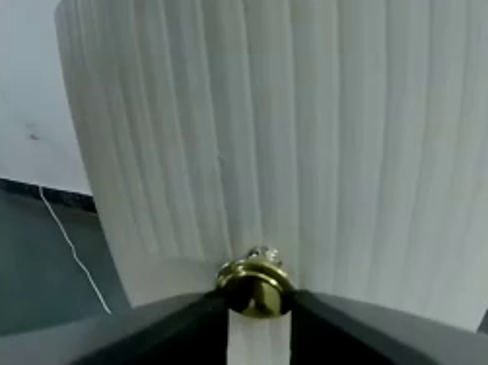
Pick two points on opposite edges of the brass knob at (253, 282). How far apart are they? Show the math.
Actual size ≈ 2.5 cm
Edges: (241, 258), (271, 318)
Apparent size = sqrt((271 - 241)^2 + (318 - 258)^2) = 67 px
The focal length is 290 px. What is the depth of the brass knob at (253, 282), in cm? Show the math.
Distance = focal length * actual size / apparent size = 290 * 2.5 / 67 = 10.8 cm
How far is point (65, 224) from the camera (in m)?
1.176
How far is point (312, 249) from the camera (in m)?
0.109
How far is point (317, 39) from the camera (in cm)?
9.4
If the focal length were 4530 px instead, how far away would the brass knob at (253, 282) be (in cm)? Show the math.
Distance = focal length * actual size / apparent size = 4530 * 2.5 / 67 = 169.0 cm
